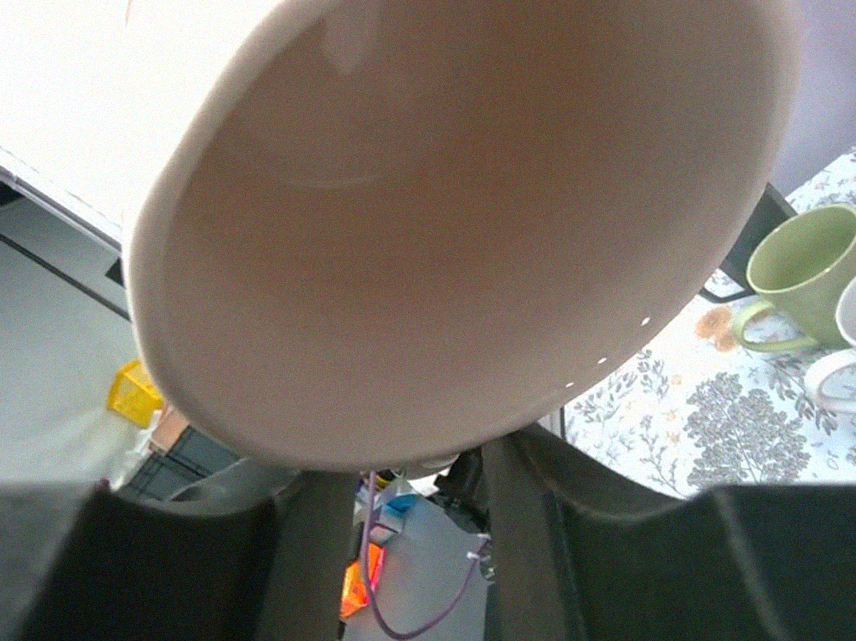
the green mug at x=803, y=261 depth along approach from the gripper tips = 0.245 m
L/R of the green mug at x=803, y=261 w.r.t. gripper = right
